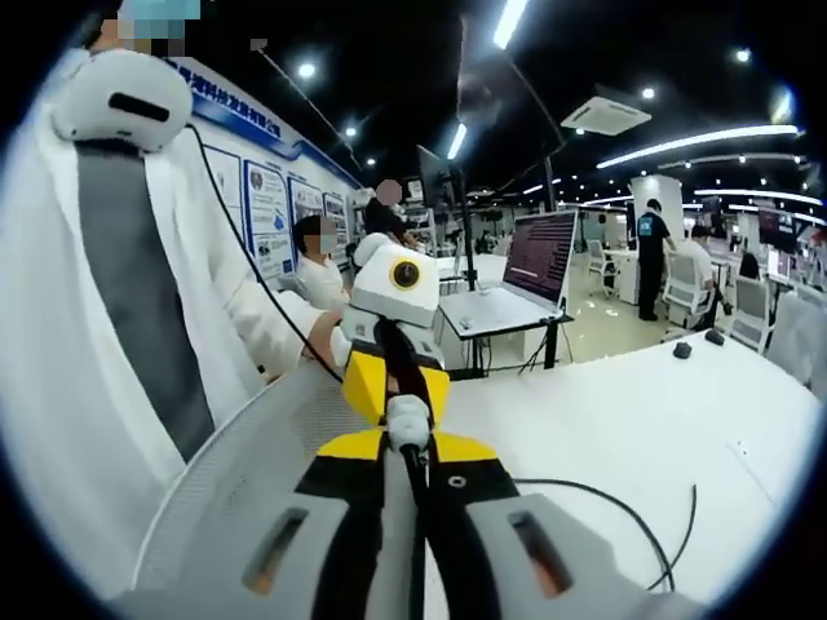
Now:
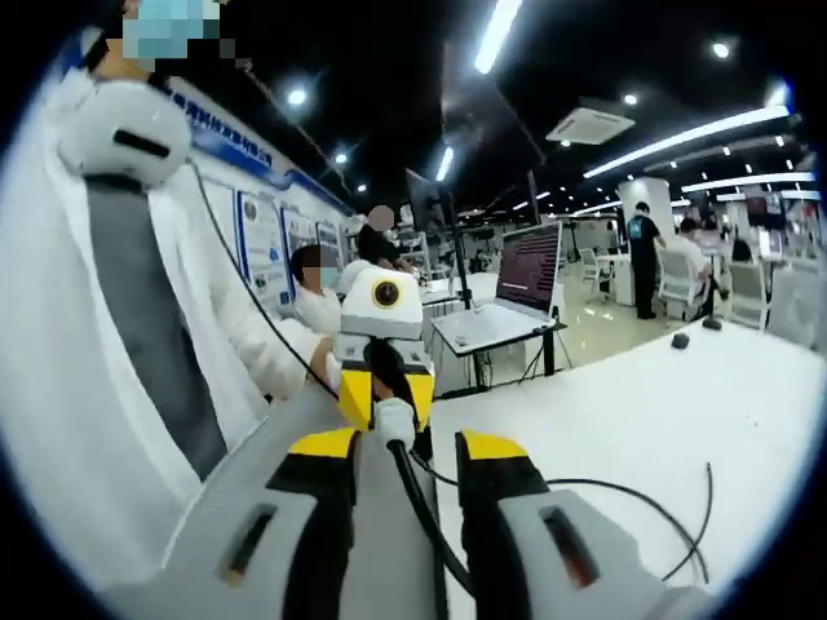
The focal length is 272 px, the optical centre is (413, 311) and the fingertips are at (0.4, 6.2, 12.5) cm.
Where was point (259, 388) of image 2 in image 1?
[252, 360]
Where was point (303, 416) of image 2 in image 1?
[298, 393]
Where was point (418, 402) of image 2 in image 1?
[433, 401]
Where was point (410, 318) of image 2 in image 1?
[426, 303]
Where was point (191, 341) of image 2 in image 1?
[182, 311]
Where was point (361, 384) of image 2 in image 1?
[375, 371]
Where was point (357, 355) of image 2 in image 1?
[367, 336]
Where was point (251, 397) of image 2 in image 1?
[242, 369]
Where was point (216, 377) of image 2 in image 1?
[206, 348]
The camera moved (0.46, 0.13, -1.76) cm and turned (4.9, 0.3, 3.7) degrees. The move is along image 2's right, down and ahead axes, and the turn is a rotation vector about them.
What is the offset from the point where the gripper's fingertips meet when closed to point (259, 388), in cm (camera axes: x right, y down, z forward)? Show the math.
Match in image 1: (252, 360)
Lens distortion: too large to triangulate
Estimated depth ≈ 29.2 cm
Right of the camera ≈ -19.3 cm
Down from the camera ≈ 9.6 cm
From the fingertips = (right, down, depth) − fingertips = (-19.3, 9.6, 29.2) − (0.4, 6.2, 12.5) = (-19.7, 3.4, 16.7) cm
Between the fingers? no
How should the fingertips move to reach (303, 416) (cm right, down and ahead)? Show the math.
Match in image 1: (298, 393)
Lens distortion: too large to triangulate
Estimated depth ≈ 26.9 cm
Right of the camera ≈ -12.2 cm
Down from the camera ≈ 11.7 cm
From the fingertips = (right, down, depth) − fingertips = (-12.2, 11.7, 26.9) − (0.4, 6.2, 12.5) = (-12.6, 5.5, 14.4) cm
Between the fingers? no
